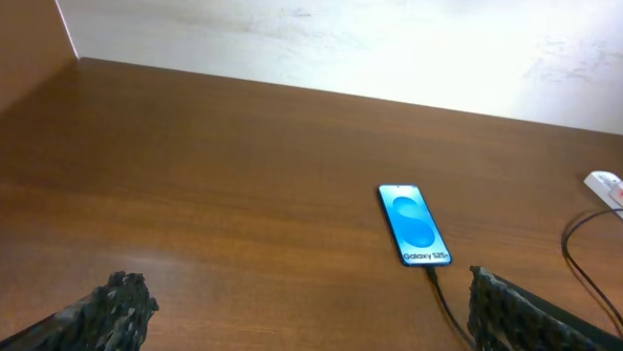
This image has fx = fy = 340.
[request] Does the surface at (392, 70) lie farther from the camera than the surface at (367, 272)? (Y/N)
[reply] Y
[request] Does the surface at (72, 341) lie farther from the camera than the surface at (429, 42)? (Y/N)
[reply] N
[request] Does the surface at (236, 262) lie farther from the camera than the surface at (556, 208)? (Y/N)
[reply] N
[request] Depth to the surface at (198, 89), please. Reply in plain English.
[reply] The distance from the camera to the surface at (198, 89) is 75.4 cm.
[request] Next, the distance between the surface at (236, 262) and the surface at (367, 272). Reply in plain English.
[reply] Straight-line distance, the surface at (236, 262) to the surface at (367, 272): 17.7 cm.
[request] What's the distance between the surface at (392, 70) and the surface at (72, 341)? Reply in plain English.
[reply] From the surface at (392, 70) to the surface at (72, 341) it is 80.8 cm.
